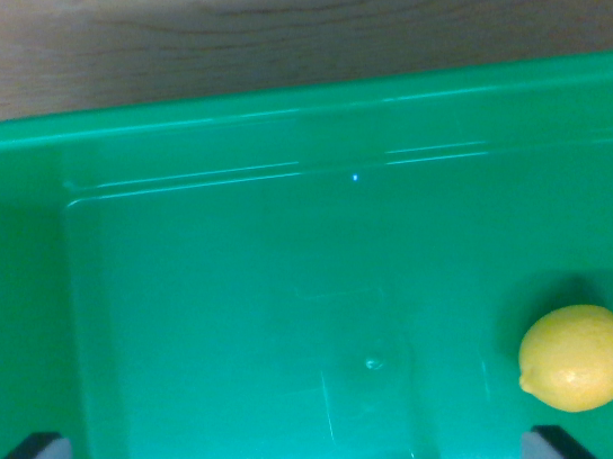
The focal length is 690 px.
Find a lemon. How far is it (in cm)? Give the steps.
Position in the image: (578, 352)
Opposite edges: (578, 305), (578, 411)
Apparent span = 411 - 305 = 106 px
Real span: about 5.5 cm
Depth = focal length * real span / apparent span = 690 * 5.5 / 106 = 35.8 cm
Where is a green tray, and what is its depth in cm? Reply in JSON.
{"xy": [304, 272], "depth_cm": 40.5}
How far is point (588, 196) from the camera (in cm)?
40.2
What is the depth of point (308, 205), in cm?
40.4
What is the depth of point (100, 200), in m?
0.41
